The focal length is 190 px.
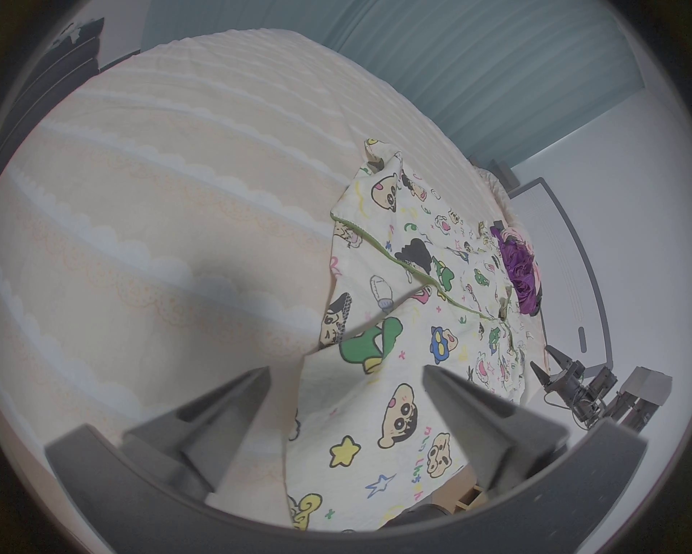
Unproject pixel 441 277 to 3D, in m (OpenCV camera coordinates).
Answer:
(0.121, 0.001, 0.225)

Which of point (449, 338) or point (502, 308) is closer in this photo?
point (449, 338)

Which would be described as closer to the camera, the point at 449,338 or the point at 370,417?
the point at 370,417

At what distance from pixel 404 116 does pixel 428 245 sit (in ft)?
1.968

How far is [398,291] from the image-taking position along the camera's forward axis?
0.582 ft

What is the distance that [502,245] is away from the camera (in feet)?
1.874

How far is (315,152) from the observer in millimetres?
189

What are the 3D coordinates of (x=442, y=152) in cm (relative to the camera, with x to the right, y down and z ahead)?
(37.4, -48.5, 59.9)

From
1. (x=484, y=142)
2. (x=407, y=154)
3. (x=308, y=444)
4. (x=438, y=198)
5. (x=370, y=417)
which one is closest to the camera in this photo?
(x=308, y=444)

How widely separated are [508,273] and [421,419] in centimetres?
63.6

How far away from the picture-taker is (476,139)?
3.742 ft

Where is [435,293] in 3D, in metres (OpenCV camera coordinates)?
(0.103, 0.019, 0.203)

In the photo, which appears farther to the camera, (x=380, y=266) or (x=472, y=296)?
(x=472, y=296)

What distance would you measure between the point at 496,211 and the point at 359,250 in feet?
3.660

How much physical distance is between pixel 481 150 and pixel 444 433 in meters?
1.997

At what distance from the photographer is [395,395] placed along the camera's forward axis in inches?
5.25

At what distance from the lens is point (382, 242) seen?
0.174m

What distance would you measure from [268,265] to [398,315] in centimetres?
11.0

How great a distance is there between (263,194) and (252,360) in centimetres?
12.2

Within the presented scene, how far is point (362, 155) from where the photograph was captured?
24.0cm

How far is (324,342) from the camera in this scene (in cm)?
12.2

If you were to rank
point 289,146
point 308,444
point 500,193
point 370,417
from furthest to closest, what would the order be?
point 500,193
point 289,146
point 370,417
point 308,444

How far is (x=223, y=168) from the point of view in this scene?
124 mm
